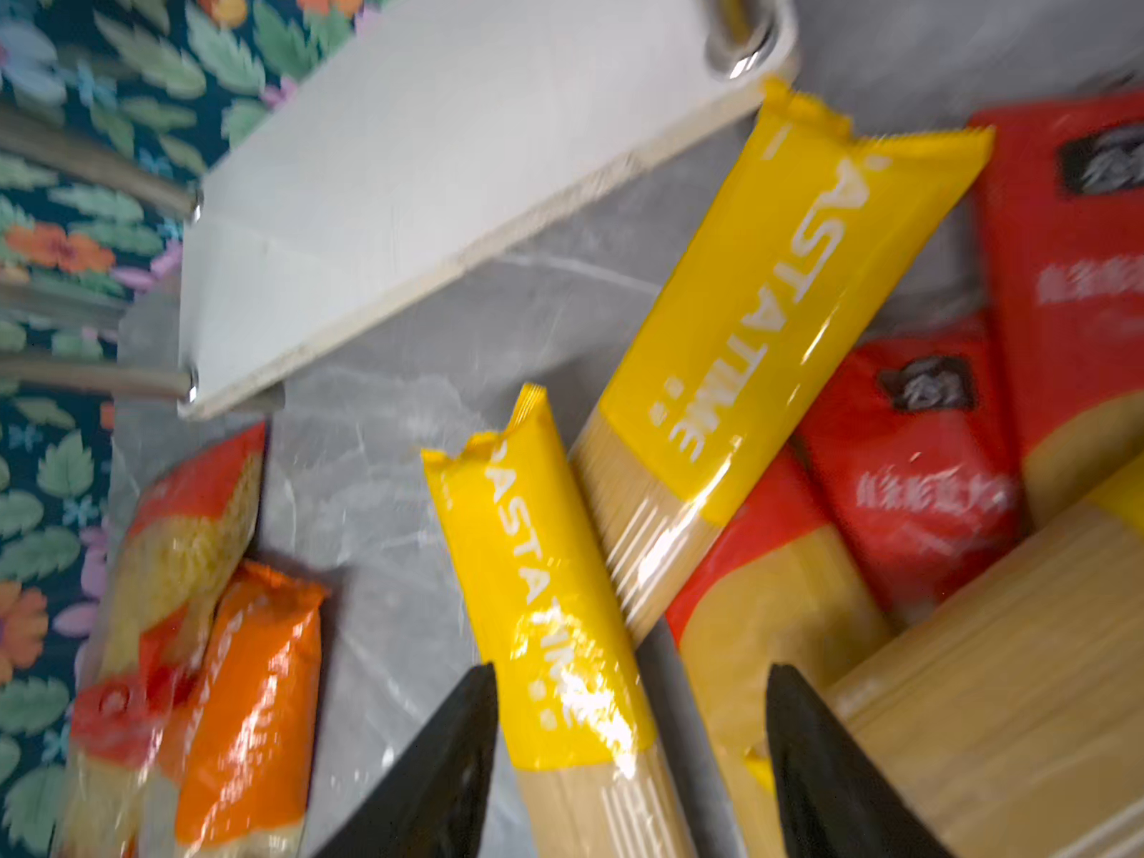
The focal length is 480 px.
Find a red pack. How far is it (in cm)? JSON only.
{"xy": [903, 436], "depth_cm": 18.0}
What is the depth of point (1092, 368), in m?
0.16
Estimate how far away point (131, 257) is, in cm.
61.0
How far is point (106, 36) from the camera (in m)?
0.40
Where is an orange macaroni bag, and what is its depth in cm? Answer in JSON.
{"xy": [231, 784], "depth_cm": 32.2}
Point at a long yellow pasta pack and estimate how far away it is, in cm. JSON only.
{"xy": [578, 728], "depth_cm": 21.3}
